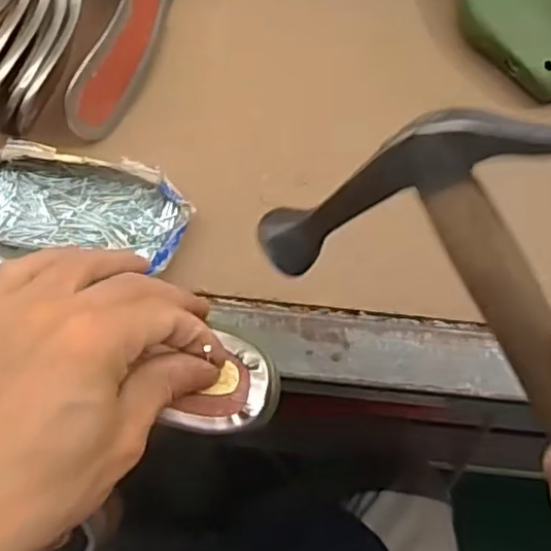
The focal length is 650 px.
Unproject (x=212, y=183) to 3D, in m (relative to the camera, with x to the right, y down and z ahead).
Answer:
(-0.043, -0.062, 0.421)

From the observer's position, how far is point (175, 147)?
426 mm

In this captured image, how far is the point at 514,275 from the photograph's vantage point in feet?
0.763

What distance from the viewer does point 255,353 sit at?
0.315 metres

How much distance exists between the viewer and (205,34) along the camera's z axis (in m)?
0.458

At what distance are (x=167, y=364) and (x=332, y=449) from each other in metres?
0.417

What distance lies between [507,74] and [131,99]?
265 mm

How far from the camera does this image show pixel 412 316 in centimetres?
40.5

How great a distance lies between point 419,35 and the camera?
47.4cm

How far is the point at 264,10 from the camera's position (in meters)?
0.473

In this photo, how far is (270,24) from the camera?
0.470 m

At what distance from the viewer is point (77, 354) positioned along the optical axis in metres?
0.237

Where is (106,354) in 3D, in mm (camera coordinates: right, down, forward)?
(-63, 28, 243)

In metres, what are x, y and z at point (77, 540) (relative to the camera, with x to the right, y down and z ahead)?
(-0.193, 0.247, 0.655)

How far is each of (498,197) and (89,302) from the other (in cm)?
28.9
